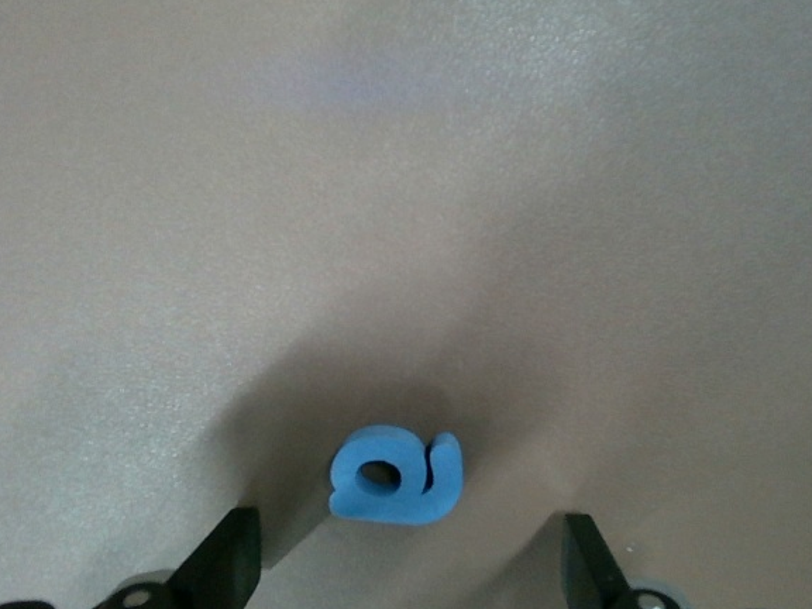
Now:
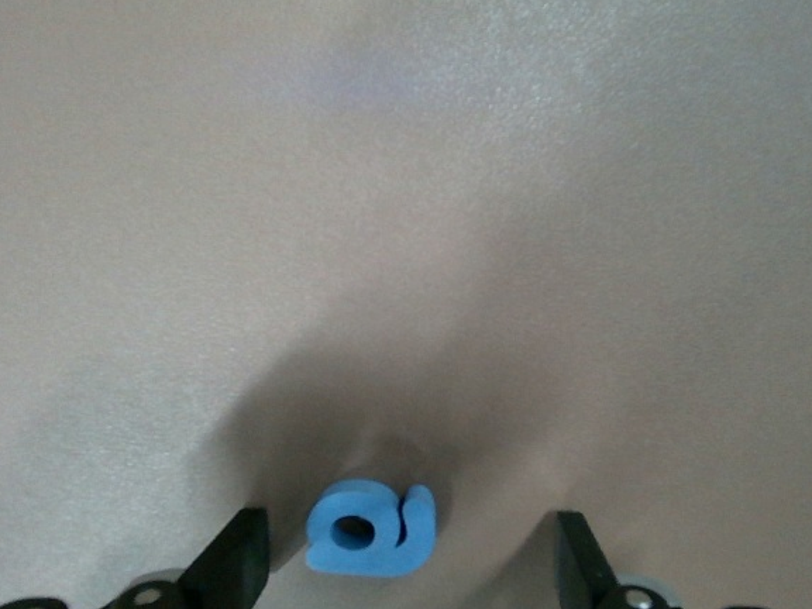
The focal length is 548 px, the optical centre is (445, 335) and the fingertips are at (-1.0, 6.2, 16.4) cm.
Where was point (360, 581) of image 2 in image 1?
[383, 530]
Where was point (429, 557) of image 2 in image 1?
[453, 508]
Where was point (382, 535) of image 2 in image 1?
[408, 481]
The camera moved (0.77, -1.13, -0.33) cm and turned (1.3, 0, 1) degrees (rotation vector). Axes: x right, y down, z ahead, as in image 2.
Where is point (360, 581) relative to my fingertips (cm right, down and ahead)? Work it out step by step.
In image 1: (383, 530)
Lens distortion: small
Corrected for the turn = (383, 530) rotated by (-1.3, 0, -1) degrees = (386, 545)
Shift in y = 545 − 581 = -36 px
Pixels from centre = 545 − 335 = 210 px
Depth = (focal length × move down − pixels from centre × move ahead) ÷ shift = (548 × (-1.13) − 210 × (-0.33)) ÷ (-36) = (-619.24 − (-69.3)) ÷ (-36) = -549.94 ÷ (-36) = 15.3 cm
Right of the camera = (x − centre x) × depth ÷ focal length = (360 − 445) × 15.3 ÷ 548 = -2.4 cm
Down from the camera = (y − centre y) × depth ÷ focal length = (581 − 335) × 15.3 ÷ 548 = 6.9 cm
From the fingertips = (right, down, depth) − fingertips = (-2.4, 6.9, 15.3) − (-1.0, 6.2, 16.4) = (-1.4, 0.7, -1.1) cm
If I closed now, would that point be between the fingertips? yes
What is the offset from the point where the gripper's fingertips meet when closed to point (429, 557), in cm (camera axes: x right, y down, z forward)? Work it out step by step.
In image 1: (453, 508)
Lens distortion: small
Corrected for the turn = (453, 508) rotated by (-1.3, 0, -1) degrees = (456, 522)
Shift in y = 522 − 557 = -35 px
Pixels from centre = 522 − 335 = 187 px
Depth = (focal length × move down − pixels from centre × move ahead) ÷ shift = (548 × (-1.13) − 187 × (-0.33)) ÷ (-35) = (-619.24 − (-61.71)) ÷ (-35) = -557.53 ÷ (-35) = 15.9 cm
Right of the camera = (x − centre x) × depth ÷ focal length = (429 − 445) × 15.9 ÷ 548 = -0.5 cm
Down from the camera = (y − centre y) × depth ÷ focal length = (557 − 335) × 15.9 ÷ 548 = 6.4 cm
From the fingertips = (right, down, depth) − fingertips = (-0.5, 6.4, 15.9) − (-1.0, 6.2, 16.4) = (0.5, 0.2, -0.5) cm
If I closed now, would that point be between the fingertips? yes
